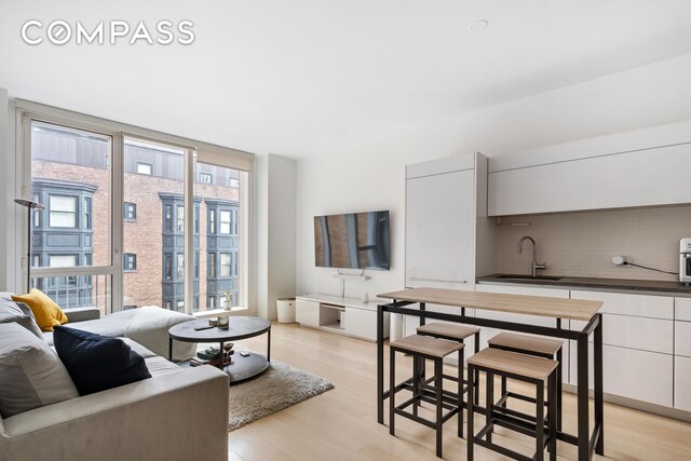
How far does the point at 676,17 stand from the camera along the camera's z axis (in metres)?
2.23

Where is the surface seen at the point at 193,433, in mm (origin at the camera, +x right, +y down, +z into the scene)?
(-677, 906, 1563)

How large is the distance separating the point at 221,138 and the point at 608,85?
172 inches

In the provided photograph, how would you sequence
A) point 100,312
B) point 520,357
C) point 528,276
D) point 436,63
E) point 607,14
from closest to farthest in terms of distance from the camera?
point 520,357, point 607,14, point 436,63, point 528,276, point 100,312

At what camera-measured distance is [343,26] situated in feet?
7.68

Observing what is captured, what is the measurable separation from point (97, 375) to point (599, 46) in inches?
145

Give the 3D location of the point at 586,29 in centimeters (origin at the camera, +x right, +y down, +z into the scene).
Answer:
(162, -135, 236)

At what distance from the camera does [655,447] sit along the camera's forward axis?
2.07 meters

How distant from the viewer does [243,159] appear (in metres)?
5.45

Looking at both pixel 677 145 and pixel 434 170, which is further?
pixel 434 170

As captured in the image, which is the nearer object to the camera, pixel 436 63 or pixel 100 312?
pixel 436 63

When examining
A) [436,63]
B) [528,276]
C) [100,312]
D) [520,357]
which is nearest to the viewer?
[520,357]

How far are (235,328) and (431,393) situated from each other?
169 centimetres

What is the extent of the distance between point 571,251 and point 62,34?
4.40m

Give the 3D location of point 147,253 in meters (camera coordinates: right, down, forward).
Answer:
(-2.52, 0.29, 4.46)

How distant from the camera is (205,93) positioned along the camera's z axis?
3373mm

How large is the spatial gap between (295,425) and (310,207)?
146 inches

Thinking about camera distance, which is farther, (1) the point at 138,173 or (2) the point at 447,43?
(1) the point at 138,173

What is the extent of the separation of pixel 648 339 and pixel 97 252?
523 cm

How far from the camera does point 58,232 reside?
3783mm

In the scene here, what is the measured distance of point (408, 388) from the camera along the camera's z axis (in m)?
2.47

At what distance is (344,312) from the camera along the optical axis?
15.1ft

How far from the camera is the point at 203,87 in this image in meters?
3.25
